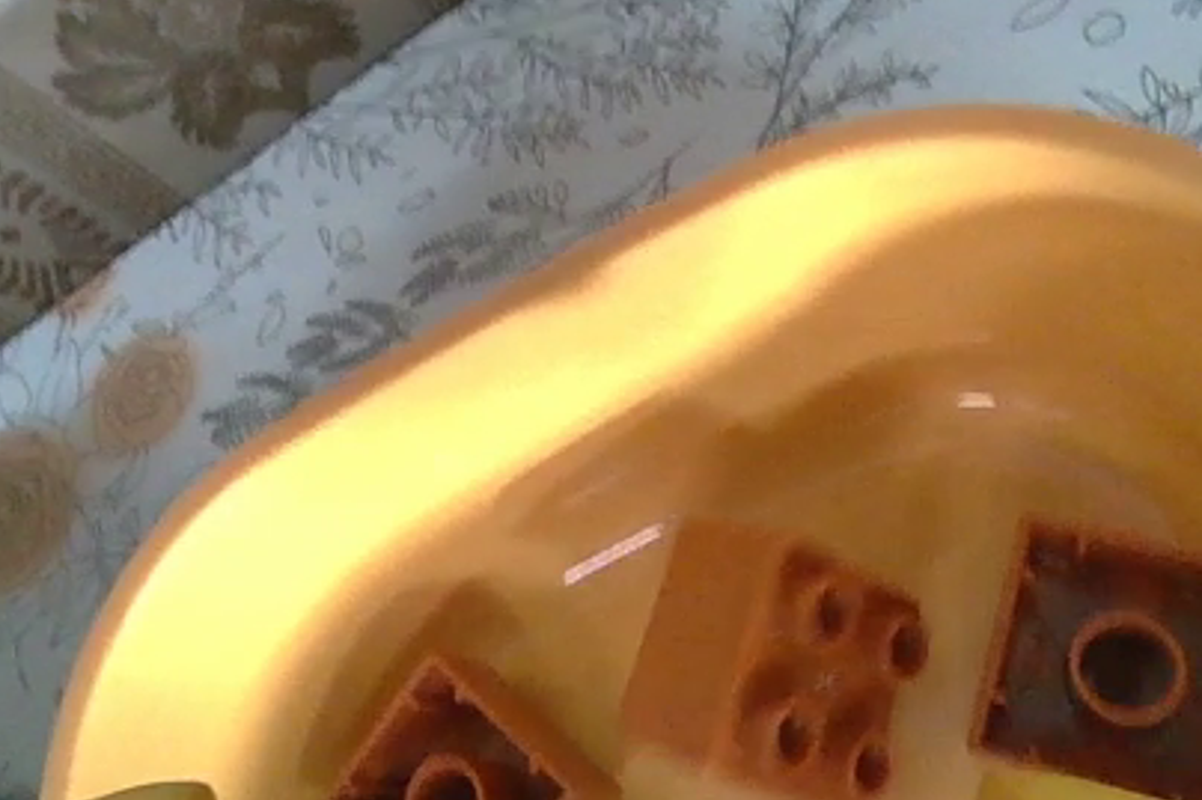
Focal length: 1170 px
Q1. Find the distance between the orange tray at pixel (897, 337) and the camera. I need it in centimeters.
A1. 16.1 cm

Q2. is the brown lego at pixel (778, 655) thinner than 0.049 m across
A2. yep

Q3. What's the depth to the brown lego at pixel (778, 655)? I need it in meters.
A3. 0.155 m

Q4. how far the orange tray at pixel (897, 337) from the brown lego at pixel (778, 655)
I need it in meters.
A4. 0.047 m

